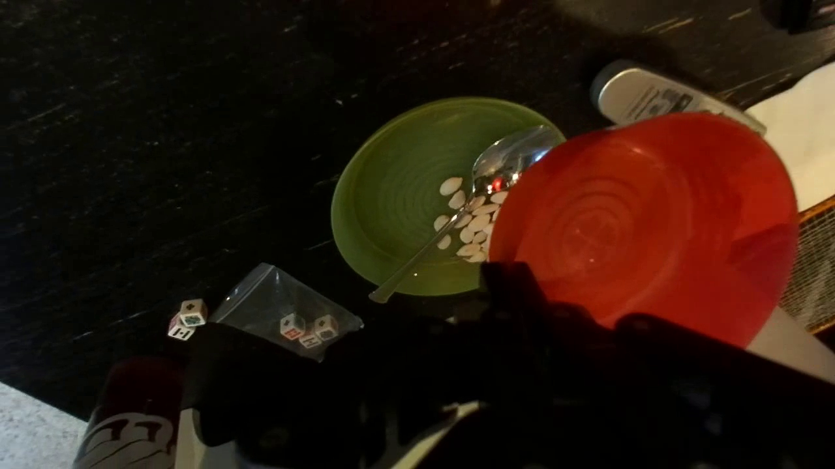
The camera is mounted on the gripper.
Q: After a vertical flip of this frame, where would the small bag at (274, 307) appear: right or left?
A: Left.
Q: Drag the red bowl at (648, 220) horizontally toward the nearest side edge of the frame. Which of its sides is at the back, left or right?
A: Left.
